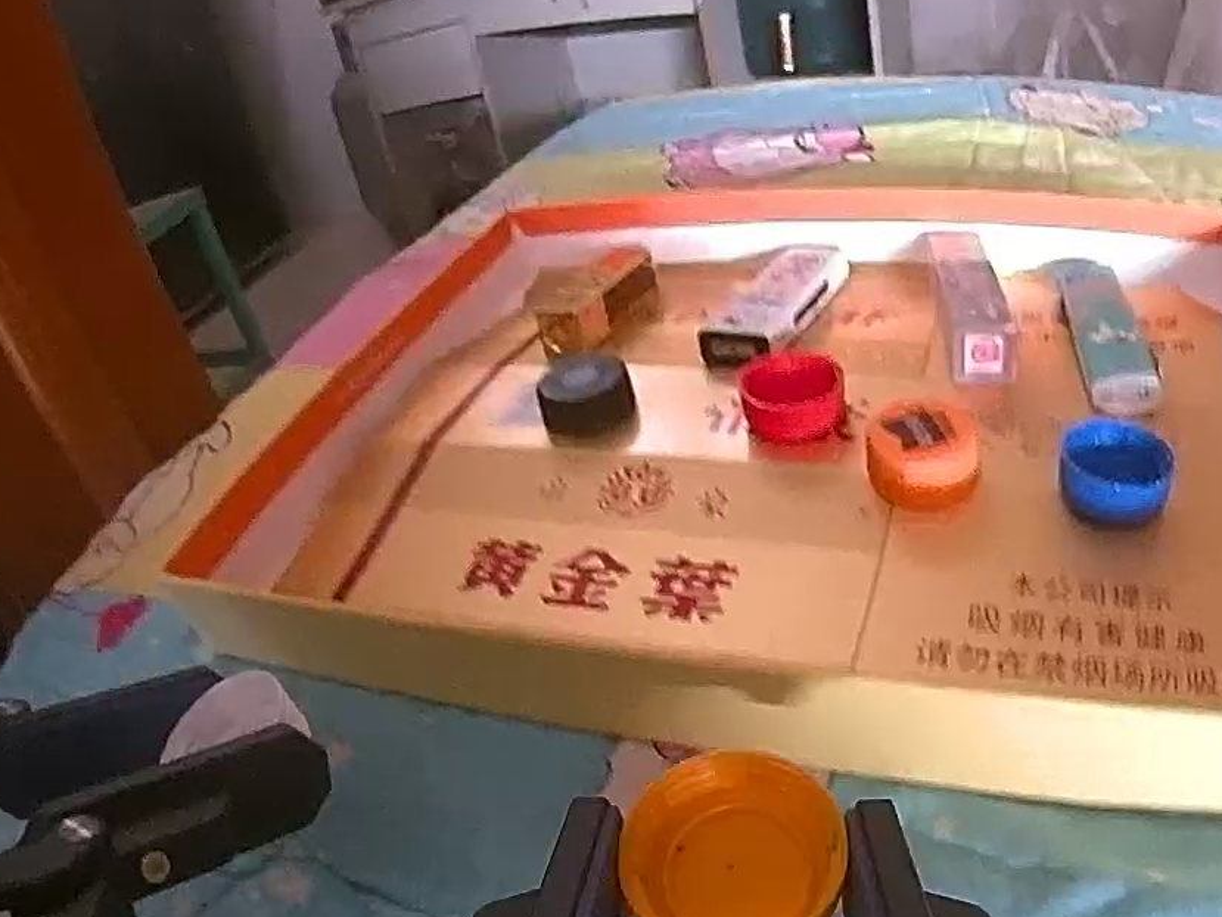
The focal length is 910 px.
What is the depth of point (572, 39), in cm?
180.3
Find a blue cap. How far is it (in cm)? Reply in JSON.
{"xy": [1112, 468], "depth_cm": 22.2}
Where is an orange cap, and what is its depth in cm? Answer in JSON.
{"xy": [736, 846], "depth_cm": 11.5}
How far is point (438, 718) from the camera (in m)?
0.210
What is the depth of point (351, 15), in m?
1.596
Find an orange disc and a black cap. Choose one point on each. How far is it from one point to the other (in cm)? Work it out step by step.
Orange disc: pixel (923, 454), depth: about 22.3 cm
Black cap: pixel (588, 388), depth: about 26.8 cm
Gap in the image plane: about 9.5 cm
Depth gap = 26.8 - 22.3 = 4.5 cm
Straight-line distance = sqrt(gap in the image plane^2 + depth gap^2) = sqrt(9.5^2 + 4.5^2) = 10.5 cm
